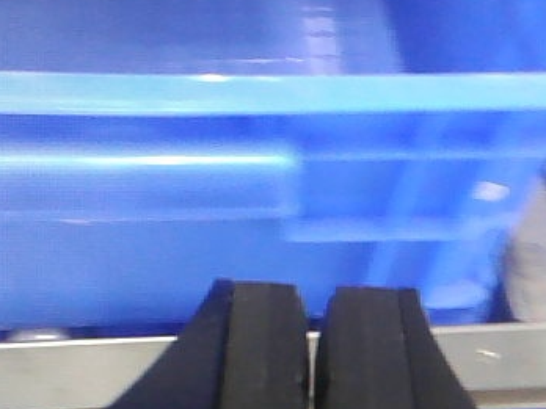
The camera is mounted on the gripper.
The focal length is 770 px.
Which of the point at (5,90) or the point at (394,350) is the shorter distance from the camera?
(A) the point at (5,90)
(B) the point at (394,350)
B
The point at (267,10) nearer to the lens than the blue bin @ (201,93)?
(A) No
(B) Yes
A
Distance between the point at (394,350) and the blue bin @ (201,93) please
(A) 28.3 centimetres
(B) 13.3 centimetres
B
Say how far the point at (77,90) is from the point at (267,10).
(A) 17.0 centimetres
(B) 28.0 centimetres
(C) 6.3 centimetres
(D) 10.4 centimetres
B
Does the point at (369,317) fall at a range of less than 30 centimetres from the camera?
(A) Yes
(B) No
A
